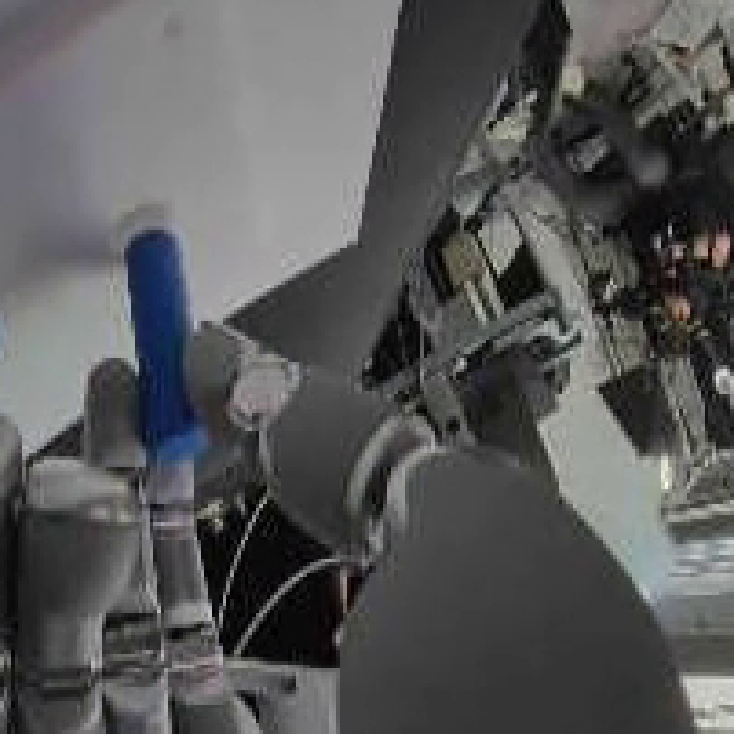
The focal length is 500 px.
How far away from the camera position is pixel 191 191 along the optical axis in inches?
5.08

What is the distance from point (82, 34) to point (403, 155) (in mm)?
137

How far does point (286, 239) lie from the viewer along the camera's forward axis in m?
0.19

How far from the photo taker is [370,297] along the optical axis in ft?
1.09

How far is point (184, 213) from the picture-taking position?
0.14m

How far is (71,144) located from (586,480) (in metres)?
3.58

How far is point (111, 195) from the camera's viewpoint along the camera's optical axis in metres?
0.11

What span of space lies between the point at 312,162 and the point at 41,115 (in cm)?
9.1

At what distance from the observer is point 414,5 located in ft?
0.41

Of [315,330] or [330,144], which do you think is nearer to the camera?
[330,144]

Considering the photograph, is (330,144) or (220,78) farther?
(330,144)

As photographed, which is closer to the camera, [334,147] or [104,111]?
[104,111]

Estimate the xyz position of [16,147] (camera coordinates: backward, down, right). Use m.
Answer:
(-0.077, -0.038, -0.063)

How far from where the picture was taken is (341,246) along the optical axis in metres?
0.23

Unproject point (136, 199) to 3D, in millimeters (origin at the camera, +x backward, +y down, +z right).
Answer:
(-116, -37, -56)

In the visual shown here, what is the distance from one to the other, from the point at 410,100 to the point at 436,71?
0.01m

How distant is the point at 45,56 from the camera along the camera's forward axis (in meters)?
0.07
